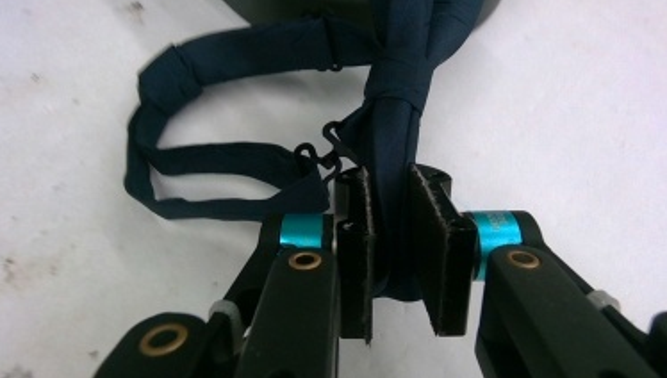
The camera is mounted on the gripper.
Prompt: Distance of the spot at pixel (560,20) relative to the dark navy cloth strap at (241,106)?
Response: 15.4cm

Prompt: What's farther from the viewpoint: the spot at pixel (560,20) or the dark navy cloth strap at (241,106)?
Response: the spot at pixel (560,20)

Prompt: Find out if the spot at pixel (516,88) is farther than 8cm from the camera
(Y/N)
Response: Y

